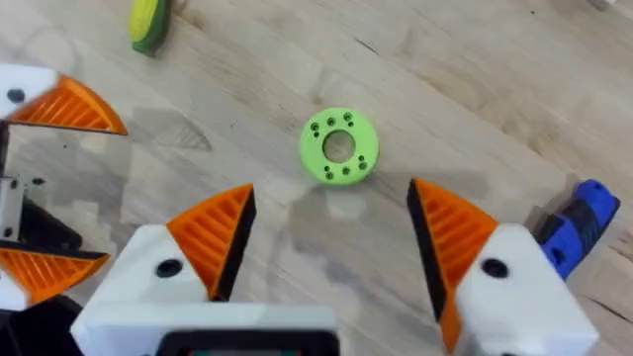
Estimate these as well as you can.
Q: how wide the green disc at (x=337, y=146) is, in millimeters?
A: 87 mm
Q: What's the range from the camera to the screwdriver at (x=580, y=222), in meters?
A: 0.373 m
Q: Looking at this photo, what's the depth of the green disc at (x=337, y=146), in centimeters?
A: 42.4 cm
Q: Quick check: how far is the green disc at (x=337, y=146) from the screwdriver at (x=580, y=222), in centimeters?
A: 26.6 cm
